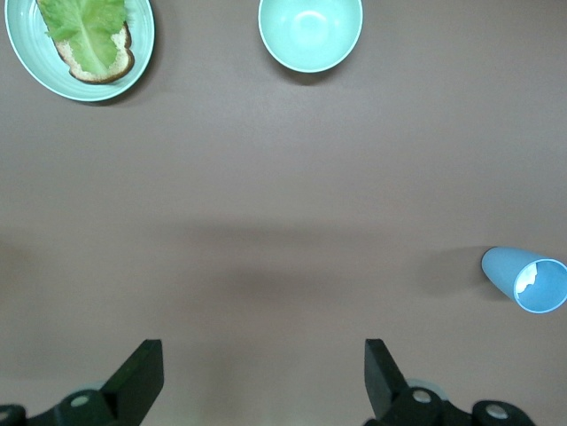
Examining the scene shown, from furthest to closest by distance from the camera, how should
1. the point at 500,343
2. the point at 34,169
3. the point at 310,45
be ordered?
the point at 500,343 → the point at 34,169 → the point at 310,45

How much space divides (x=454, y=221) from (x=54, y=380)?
0.74m

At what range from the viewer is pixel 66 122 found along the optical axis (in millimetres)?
518

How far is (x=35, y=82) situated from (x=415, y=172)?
59.0 cm

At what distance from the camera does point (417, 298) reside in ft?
1.89

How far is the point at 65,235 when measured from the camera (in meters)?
0.55

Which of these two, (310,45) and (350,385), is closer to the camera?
(310,45)

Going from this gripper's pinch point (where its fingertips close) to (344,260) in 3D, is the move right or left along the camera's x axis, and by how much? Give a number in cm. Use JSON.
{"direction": "right", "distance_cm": 10.5}

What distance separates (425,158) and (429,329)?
29.1cm

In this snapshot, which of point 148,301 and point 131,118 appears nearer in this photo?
point 131,118

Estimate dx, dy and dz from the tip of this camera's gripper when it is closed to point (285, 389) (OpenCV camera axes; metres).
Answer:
(0.009, 0.243, 0.443)

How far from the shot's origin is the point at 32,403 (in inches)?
24.01

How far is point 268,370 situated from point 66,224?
417 mm

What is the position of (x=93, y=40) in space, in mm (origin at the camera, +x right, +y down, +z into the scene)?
(-262, -239, 461)

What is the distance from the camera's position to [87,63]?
464 millimetres

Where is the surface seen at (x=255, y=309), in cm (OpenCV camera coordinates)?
(-5.2, 15.5, 57.7)

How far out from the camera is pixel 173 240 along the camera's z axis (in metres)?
0.55

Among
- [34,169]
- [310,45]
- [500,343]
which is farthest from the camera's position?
[500,343]

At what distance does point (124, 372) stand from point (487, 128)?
22.70 inches

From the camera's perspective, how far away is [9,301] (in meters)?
0.57

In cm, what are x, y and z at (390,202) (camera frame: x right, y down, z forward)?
(16.5, -2.2, 54.4)

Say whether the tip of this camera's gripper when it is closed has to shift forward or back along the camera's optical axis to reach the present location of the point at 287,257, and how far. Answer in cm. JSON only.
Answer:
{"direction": "forward", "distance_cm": 39.6}

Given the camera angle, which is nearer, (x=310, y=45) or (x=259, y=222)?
(x=310, y=45)

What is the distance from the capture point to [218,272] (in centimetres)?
56.5

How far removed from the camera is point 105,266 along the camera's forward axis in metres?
0.56

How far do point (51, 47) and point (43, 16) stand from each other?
0.04m

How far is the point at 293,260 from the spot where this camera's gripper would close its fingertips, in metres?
0.40
